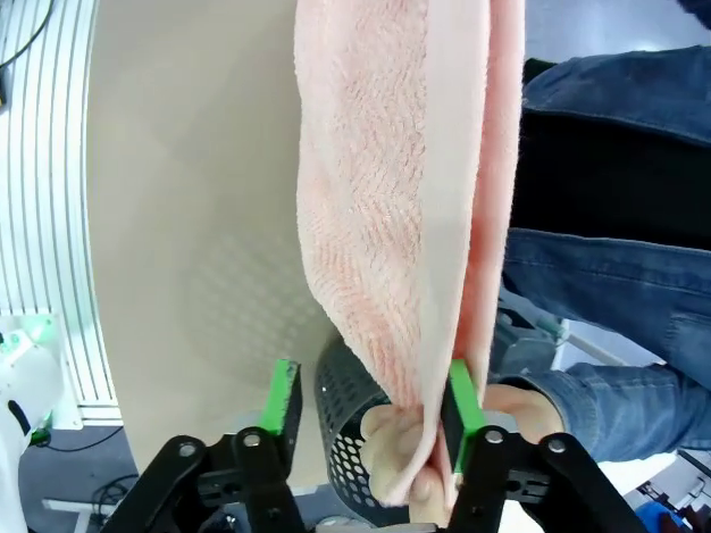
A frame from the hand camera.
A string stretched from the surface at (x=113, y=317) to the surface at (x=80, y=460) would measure 1574 mm.
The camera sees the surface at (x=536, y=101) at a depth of 503 mm.
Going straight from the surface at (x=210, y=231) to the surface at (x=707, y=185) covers 573 mm.
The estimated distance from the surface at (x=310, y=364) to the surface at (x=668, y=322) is 482 mm.
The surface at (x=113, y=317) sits 492 mm from the camera.
